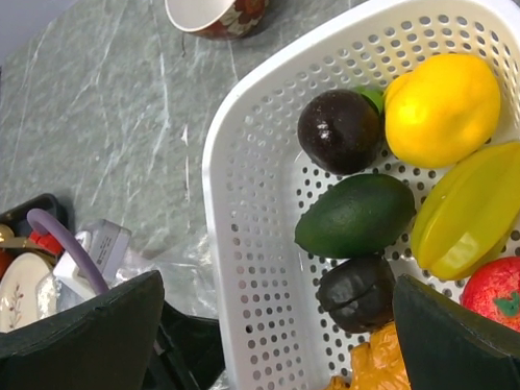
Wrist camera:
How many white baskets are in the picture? There is one white basket.
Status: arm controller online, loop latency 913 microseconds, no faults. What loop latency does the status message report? The reported loop latency is 913 microseconds.
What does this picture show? A white perforated basket of colourful fruit- and vegetable-like items sits on a grey surface, with dark gripper fingers at the lower edge and a few other objects around it.
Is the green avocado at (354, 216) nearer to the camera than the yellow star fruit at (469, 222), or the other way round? the yellow star fruit
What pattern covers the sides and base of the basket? It is covered in rows of small round holes.
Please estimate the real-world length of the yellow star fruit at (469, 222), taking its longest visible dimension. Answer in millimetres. around 99 millimeters
